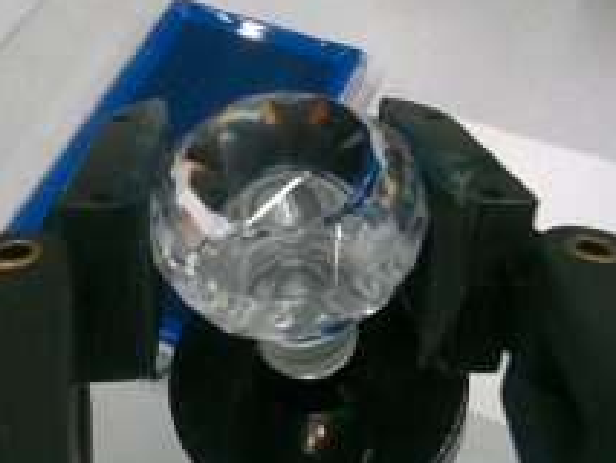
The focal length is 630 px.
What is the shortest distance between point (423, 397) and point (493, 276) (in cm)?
3.1

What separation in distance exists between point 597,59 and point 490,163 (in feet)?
0.650

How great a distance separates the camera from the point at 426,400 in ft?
0.359

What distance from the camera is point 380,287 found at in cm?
9.1

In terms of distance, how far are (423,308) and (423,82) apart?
0.570 ft

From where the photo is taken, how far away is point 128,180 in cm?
8.4

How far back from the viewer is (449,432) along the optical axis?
4.26 inches

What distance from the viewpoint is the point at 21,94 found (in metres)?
0.211

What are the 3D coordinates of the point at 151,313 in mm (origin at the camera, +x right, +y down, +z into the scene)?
(-22, 11, 86)

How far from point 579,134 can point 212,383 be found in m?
0.189

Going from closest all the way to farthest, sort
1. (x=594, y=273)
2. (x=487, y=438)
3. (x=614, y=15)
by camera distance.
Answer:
1. (x=594, y=273)
2. (x=487, y=438)
3. (x=614, y=15)

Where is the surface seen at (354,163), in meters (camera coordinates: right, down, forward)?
(0.007, -0.010, 0.096)

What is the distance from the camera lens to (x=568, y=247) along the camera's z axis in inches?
3.23

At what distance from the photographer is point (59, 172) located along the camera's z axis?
8.49 inches

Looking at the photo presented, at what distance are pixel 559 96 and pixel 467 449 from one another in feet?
0.460

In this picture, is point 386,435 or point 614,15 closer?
point 386,435

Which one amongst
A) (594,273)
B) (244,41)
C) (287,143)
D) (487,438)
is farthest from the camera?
(244,41)

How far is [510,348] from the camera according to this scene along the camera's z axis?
0.090 m

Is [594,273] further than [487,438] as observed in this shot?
No

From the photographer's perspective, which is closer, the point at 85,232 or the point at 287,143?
the point at 85,232

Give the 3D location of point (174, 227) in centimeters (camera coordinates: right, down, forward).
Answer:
(-1.9, -0.1, 9.0)

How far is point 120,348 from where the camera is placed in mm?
85

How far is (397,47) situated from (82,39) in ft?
0.421
